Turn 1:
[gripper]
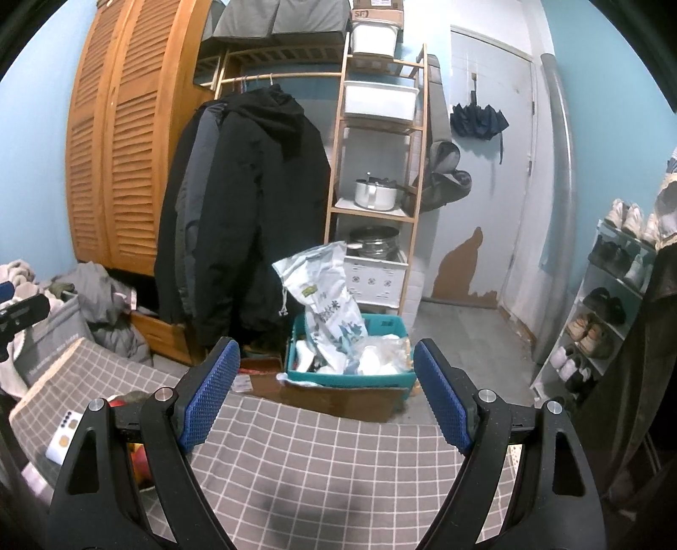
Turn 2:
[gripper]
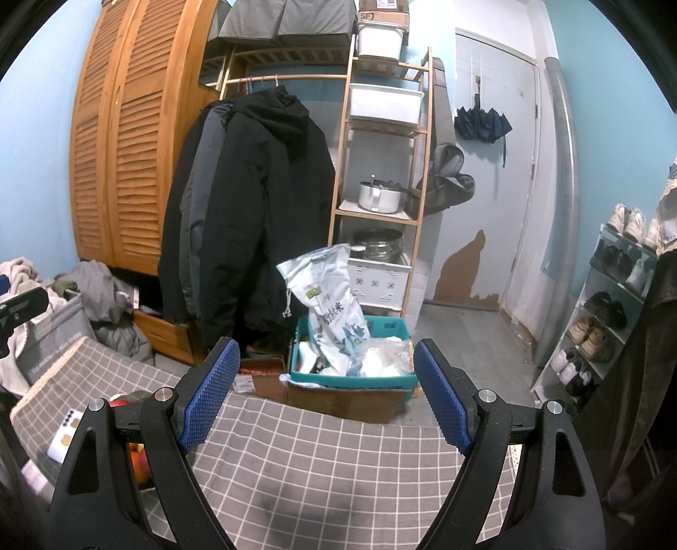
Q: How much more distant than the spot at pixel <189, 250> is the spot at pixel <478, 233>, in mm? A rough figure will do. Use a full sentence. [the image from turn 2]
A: Compared with the spot at pixel <189, 250>, the spot at pixel <478, 233> is farther from the lens by 863mm.
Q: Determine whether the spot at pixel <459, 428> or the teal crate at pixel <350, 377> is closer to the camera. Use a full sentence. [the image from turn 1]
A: Between the spot at pixel <459, 428> and the teal crate at pixel <350, 377>, the one that comes first in depth is the spot at pixel <459, 428>.
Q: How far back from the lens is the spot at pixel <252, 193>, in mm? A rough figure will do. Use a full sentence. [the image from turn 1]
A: The camera sees the spot at pixel <252, 193> at a depth of 654mm.
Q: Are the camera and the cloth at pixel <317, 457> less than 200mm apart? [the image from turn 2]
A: No.
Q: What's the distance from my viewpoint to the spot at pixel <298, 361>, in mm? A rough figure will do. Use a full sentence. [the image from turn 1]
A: The camera is separated from the spot at pixel <298, 361> by 701mm.
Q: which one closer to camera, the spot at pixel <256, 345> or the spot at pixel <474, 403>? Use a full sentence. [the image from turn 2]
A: In the depth comparison of the spot at pixel <256, 345> and the spot at pixel <474, 403>, the closer one is the spot at pixel <474, 403>.
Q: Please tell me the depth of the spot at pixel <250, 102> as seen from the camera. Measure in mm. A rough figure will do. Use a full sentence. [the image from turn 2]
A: Along the camera's viewing axis, the spot at pixel <250, 102> is 602mm out.
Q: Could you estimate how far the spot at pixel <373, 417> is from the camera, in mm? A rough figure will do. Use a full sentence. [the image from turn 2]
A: The distance from the camera to the spot at pixel <373, 417> is 705mm.
